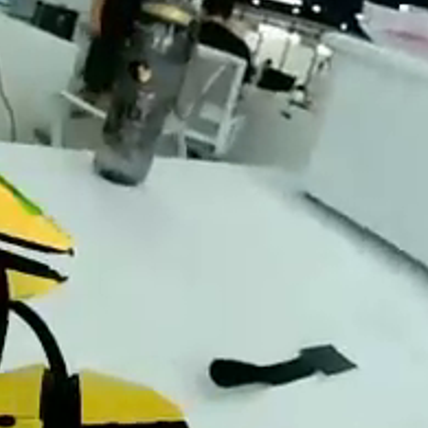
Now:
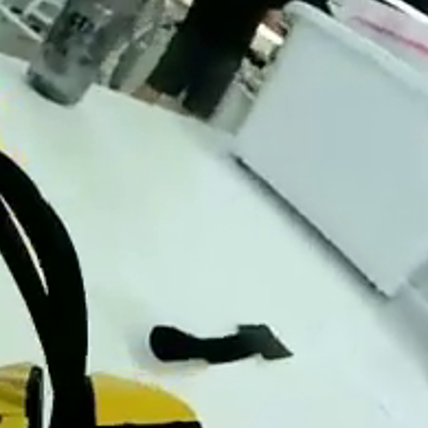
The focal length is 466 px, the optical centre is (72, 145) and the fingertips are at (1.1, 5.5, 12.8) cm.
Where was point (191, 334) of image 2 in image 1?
[252, 363]
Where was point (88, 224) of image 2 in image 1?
[156, 286]
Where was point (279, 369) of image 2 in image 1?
[343, 382]
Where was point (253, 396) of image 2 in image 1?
[315, 410]
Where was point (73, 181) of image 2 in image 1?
[141, 251]
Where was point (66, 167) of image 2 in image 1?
[134, 240]
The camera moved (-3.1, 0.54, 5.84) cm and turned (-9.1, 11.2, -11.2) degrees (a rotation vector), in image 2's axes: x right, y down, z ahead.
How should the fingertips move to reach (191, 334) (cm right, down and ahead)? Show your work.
In image 1: (252, 363)
Lens distortion: too large to triangulate
Depth ~ 25.3 cm
Right of the camera ~ 7.1 cm
Down from the camera ~ 11.2 cm
From the fingertips = (right, down, depth) - fingertips = (7.1, 11.2, 25.3) - (1.1, 5.5, 12.8) = (6.0, 5.7, 12.5) cm
Between the fingers? no
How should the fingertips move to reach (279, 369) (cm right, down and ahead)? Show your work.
In image 1: (343, 382)
Lens distortion: too large to triangulate
Depth ~ 26.0 cm
Right of the camera ~ 13.7 cm
Down from the camera ~ 14.8 cm
From the fingertips = (right, down, depth) - fingertips = (13.7, 14.8, 26.0) - (1.1, 5.5, 12.8) = (12.6, 9.3, 13.2) cm
Between the fingers? no
